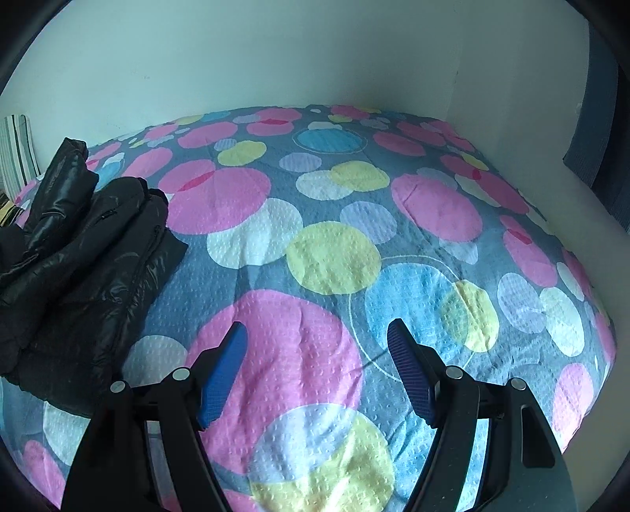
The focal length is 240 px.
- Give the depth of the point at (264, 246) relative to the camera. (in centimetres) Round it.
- 26 cm
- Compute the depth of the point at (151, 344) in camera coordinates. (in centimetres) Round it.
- 17 cm
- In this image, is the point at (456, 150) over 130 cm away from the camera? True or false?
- false
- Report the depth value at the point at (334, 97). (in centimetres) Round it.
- 67 cm
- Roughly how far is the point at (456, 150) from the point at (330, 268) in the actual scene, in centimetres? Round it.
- 58 cm
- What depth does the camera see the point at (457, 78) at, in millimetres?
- 589 mm
